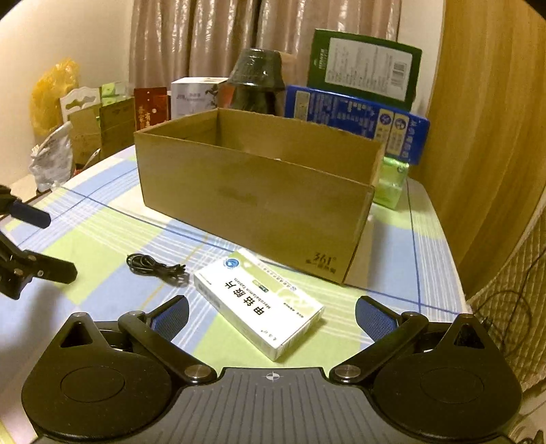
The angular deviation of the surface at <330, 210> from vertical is 0°.
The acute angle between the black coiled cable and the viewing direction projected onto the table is 86°.
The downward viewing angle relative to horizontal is 34°.
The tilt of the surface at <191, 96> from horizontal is 89°.
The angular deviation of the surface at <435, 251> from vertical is 90°.
